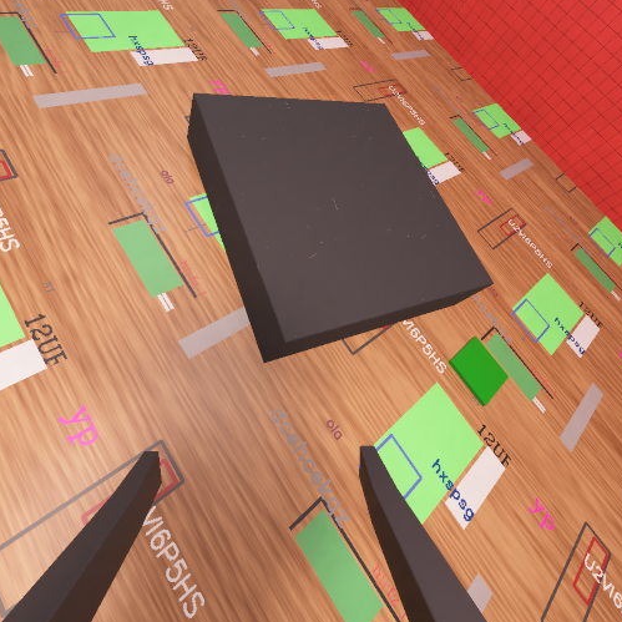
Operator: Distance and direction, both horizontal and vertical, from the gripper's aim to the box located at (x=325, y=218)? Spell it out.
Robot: four centimetres to the right; seven centimetres up
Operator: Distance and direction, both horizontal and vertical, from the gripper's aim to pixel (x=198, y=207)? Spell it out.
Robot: eight centimetres to the left; eight centimetres up
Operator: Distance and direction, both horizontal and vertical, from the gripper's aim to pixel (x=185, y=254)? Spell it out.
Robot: eight centimetres to the left; four centimetres up
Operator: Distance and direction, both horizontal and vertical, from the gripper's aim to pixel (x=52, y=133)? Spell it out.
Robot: twenty centimetres to the left; fourteen centimetres up
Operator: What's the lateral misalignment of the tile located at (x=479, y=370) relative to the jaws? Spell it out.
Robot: twenty centimetres to the right
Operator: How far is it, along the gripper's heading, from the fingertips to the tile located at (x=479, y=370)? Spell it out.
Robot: twenty-five centimetres
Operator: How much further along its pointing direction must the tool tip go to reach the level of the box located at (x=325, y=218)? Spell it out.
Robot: twenty-three centimetres
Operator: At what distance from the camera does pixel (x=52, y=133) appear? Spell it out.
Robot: thirty-three centimetres
